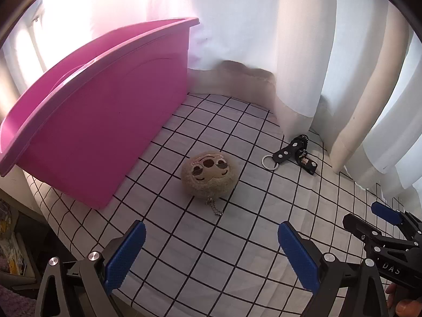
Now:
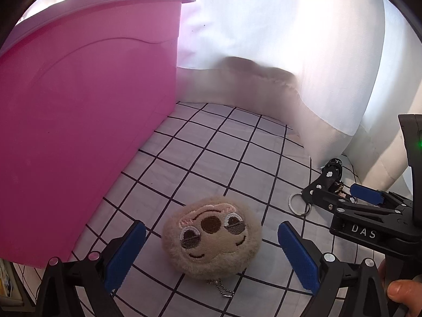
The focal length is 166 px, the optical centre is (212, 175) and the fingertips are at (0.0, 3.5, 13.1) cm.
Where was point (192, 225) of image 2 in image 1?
[198, 163]
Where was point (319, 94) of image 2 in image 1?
[284, 88]
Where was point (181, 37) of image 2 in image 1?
[190, 48]
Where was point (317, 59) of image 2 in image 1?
[284, 64]
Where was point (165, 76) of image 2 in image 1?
[179, 76]
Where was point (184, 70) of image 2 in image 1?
[193, 71]
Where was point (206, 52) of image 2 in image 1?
[208, 57]
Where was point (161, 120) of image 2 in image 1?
[176, 106]
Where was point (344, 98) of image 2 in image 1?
[300, 91]
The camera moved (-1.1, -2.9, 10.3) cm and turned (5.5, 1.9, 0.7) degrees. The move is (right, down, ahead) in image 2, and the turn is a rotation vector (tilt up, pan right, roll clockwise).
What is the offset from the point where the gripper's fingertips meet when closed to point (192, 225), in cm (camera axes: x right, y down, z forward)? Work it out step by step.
Same point in image 1: (198, 163)
Lens distortion: small
With the camera's turn undone = (198, 163) rotated by (-5.5, -1.9, -0.7) degrees = (192, 179)
Disparity in y = 179 - 225 = -46 px
Pixels from centre = 179 - 175 = 4 px
Depth = (focal length * move down - pixels from centre * move ahead) / disparity = (166 * (-2.9) - 4 * 10.3) / (-46) = (-481.4 - 41.2) / (-46) = -522.6 / (-46) = 11.4 cm
Right of the camera = (x - centre x) * depth / focal length = (192 - 212) * 11.4 / 166 = -1.4 cm
Down from the camera = (y - centre y) * depth / focal length = (225 - 175) * 11.4 / 166 = 3.4 cm
From the fingertips = (right, down, depth) - fingertips = (-1.4, 3.4, 11.4) - (0.0, 3.5, 13.1) = (-1.4, -0.1, -1.7) cm
Would the fingertips close on that exact spot? yes
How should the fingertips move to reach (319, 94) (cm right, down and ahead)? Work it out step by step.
Same point in image 1: (284, 88)
Lens distortion: too large to triangulate
Estimated depth ~ 14.6 cm
Right of the camera ~ 12.5 cm
Down from the camera ~ -9.4 cm
From the fingertips = (right, down, depth) - fingertips = (12.5, -9.4, 14.6) - (0.0, 3.5, 13.1) = (12.5, -12.9, 1.5) cm
Would the fingertips close on that exact spot? no
